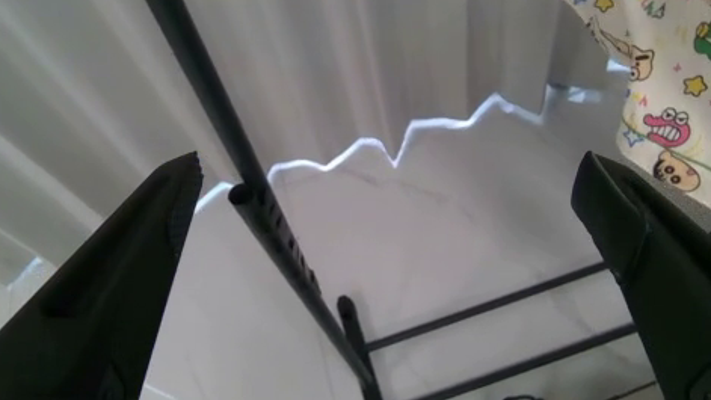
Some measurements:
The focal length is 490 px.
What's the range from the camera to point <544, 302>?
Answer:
about 110.5 centimetres
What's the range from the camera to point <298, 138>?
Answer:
about 133.1 centimetres
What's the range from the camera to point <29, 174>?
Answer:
about 110.8 centimetres
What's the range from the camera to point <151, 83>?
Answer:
about 105.6 centimetres
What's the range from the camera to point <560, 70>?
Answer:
about 134.3 centimetres
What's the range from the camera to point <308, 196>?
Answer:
about 137.4 centimetres
